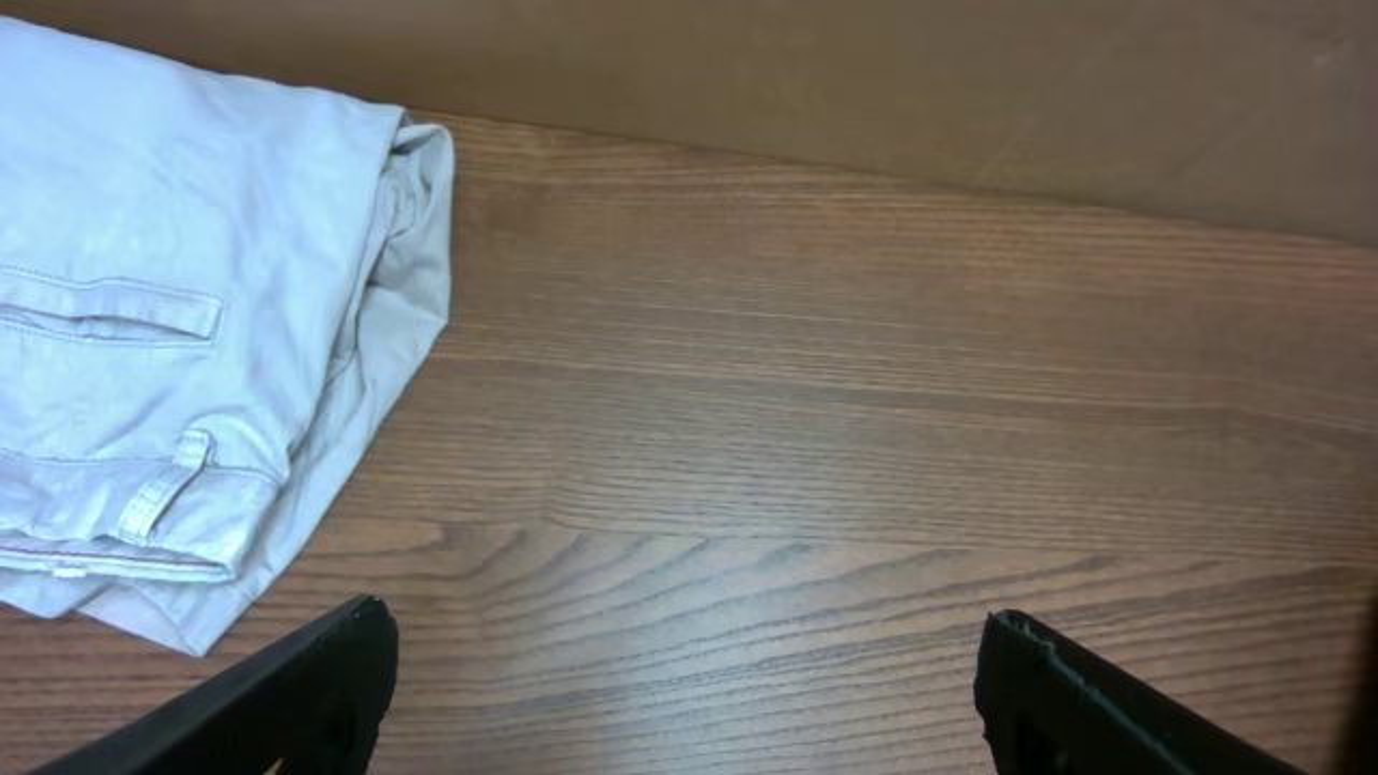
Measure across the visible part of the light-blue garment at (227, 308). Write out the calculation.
Real size ≈ 26.4 cm
Edges: (227, 76), (227, 627)
Apparent size = 627 − 76 = 551 px
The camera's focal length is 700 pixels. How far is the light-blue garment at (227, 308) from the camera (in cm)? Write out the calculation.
Depth = focal length × real size ÷ apparent size = 700 × 26.4 ÷ 551 = 33.5 cm
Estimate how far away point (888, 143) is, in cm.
45.0
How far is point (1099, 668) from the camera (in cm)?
7.4
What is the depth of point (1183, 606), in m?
0.40
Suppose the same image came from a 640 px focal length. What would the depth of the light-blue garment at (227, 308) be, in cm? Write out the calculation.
Depth = focal length × real size ÷ apparent size = 640 × 26.4 ÷ 551 = 30.7 cm
